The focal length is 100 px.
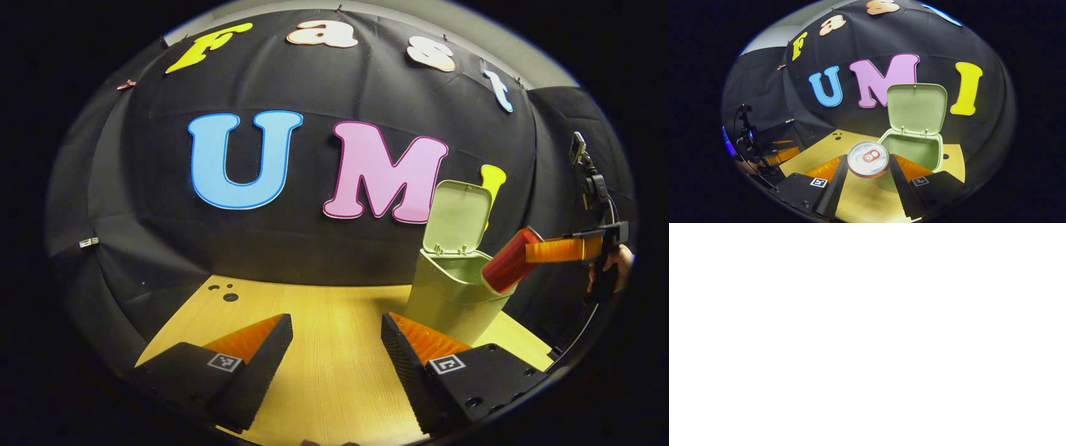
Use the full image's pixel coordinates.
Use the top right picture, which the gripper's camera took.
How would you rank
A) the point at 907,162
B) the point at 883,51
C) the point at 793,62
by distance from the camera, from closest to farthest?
the point at 907,162 → the point at 883,51 → the point at 793,62

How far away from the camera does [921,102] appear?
27.6 centimetres

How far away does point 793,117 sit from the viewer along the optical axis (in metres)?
0.82

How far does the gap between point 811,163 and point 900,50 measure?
0.88 meters

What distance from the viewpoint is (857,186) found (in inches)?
15.20

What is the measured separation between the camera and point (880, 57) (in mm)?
397

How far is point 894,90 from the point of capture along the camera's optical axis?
302 millimetres

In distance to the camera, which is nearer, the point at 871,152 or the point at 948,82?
the point at 871,152

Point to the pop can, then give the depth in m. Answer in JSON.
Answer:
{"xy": [867, 158], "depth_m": 0.115}

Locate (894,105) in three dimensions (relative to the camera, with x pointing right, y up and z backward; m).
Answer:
(0.091, 0.033, -0.335)

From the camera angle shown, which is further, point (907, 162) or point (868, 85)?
point (868, 85)

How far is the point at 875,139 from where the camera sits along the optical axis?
72.8 cm

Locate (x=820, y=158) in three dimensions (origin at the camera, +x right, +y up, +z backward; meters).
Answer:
(-0.325, -0.339, -0.565)

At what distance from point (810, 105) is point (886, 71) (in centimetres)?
74.3

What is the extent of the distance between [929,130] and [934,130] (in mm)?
20

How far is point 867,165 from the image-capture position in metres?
0.11

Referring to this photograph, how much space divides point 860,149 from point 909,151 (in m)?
0.36

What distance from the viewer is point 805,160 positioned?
1.730 feet
